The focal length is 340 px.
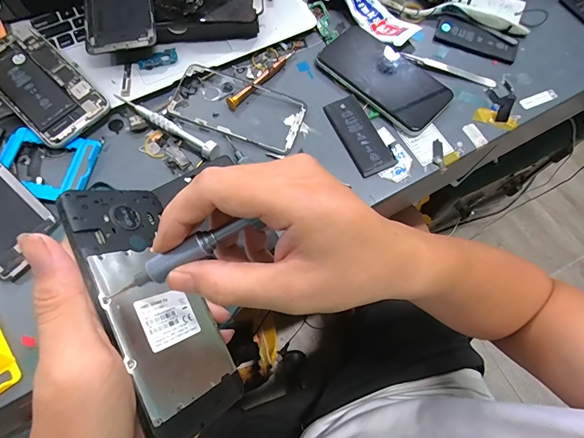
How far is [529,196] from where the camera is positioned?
1065 millimetres

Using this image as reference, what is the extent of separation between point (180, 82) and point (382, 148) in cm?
23.1

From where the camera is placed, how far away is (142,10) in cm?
38.0

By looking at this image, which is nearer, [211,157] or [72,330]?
[72,330]

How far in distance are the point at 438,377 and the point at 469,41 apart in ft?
1.450

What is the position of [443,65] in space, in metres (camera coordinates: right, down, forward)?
(0.173, -0.175, 0.392)

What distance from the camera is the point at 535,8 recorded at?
16.31 inches

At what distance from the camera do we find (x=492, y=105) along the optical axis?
37.7 centimetres

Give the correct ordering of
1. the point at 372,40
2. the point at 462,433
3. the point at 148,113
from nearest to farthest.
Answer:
the point at 462,433, the point at 148,113, the point at 372,40

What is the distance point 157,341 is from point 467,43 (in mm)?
450

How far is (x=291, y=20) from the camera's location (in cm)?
41.6

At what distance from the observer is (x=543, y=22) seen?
1.362ft

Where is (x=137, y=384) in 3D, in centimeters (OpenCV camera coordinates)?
(-8.8, 9.4, 19.5)

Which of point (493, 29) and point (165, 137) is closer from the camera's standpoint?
point (165, 137)

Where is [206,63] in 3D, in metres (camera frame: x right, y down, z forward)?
(-0.097, -0.176, 0.387)

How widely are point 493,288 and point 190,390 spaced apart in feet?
0.791

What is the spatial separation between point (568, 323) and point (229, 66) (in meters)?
0.413

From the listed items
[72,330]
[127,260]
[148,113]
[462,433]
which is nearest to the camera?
[72,330]

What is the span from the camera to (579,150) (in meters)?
1.164

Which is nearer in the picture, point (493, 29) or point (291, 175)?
point (291, 175)

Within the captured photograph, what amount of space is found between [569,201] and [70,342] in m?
1.382

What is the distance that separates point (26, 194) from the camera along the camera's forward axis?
0.322m

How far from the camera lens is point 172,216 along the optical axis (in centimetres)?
17.4
